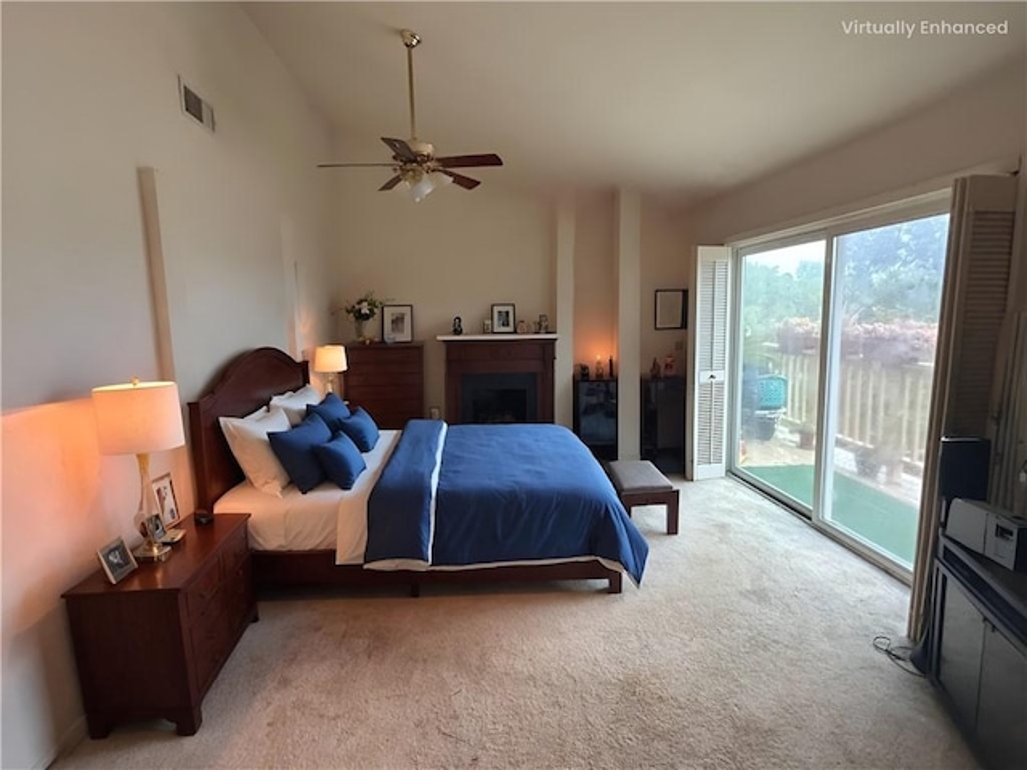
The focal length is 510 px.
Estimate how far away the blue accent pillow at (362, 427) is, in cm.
367.0
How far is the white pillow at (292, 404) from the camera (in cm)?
362.2
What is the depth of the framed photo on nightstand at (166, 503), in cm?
236.5
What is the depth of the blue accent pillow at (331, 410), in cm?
369.3
